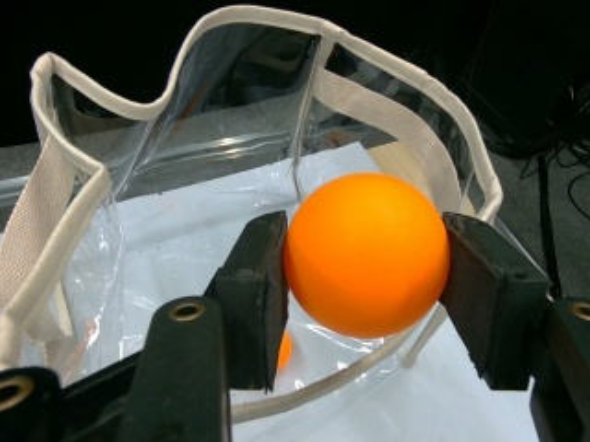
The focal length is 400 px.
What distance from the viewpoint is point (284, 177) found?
45.2 cm

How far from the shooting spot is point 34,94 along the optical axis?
206 millimetres

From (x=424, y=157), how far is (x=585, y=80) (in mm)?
1587

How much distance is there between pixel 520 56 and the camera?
4.324 feet

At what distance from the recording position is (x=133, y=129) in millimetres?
247

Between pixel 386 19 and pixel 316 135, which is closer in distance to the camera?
pixel 316 135

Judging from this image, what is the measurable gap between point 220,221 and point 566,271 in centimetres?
121.6

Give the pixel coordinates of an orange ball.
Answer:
(365,255)

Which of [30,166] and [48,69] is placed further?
[30,166]

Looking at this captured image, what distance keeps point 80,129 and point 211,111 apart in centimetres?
10.1

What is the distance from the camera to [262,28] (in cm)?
26.7

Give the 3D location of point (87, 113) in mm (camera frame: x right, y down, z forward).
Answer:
(-124, -65, 252)

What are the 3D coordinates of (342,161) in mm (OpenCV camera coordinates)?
(58, -73, 483)

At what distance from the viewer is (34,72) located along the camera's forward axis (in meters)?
0.213

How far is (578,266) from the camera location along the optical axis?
1.197 meters

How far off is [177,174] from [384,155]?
10.01 inches

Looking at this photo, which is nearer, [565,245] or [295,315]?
[295,315]

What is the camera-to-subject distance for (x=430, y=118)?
26.7cm
